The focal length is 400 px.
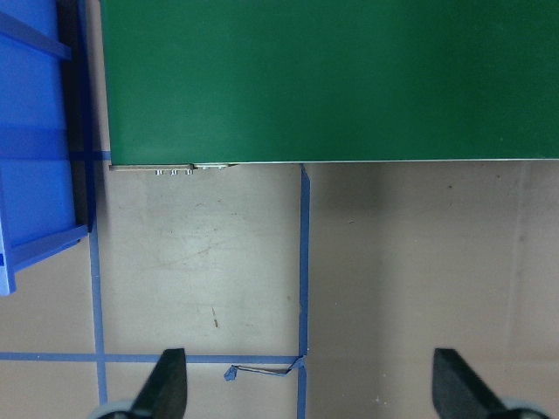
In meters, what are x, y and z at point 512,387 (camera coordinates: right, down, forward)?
(0.274, 0.209, 0.479)

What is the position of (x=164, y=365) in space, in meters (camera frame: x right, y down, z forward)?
(-0.038, 0.050, 0.130)

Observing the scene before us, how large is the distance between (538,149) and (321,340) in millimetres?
298

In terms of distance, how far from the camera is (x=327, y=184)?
44.6 centimetres

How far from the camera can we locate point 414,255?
18.01 inches

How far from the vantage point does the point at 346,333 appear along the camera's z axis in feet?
1.545

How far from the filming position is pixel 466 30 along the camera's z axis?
360 millimetres

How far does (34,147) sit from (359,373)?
16.56 inches

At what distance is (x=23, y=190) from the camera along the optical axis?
35.7cm

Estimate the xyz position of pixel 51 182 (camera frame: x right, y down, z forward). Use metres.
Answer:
(-0.230, -0.029, 0.405)

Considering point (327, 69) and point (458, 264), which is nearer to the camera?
point (327, 69)

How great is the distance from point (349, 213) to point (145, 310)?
260 millimetres

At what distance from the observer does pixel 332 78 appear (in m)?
0.366

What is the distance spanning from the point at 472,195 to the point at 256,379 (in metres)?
0.325

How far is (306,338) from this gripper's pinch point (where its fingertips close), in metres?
0.325

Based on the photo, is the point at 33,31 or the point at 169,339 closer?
the point at 33,31

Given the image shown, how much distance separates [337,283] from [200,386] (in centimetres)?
20.5

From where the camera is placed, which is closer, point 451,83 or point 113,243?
point 451,83

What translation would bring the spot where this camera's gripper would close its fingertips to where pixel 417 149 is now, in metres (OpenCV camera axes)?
(0.112, -0.114, 0.213)

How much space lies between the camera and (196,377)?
48.0 centimetres

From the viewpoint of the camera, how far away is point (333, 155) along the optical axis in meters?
0.374

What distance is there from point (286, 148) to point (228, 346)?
24.7 cm

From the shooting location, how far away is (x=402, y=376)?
1.569 ft

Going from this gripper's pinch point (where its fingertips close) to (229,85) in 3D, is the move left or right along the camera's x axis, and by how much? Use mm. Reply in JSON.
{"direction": "left", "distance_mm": 60}

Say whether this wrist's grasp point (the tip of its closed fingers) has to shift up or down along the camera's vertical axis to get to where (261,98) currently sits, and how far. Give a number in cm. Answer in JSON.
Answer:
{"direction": "up", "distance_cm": 16.0}
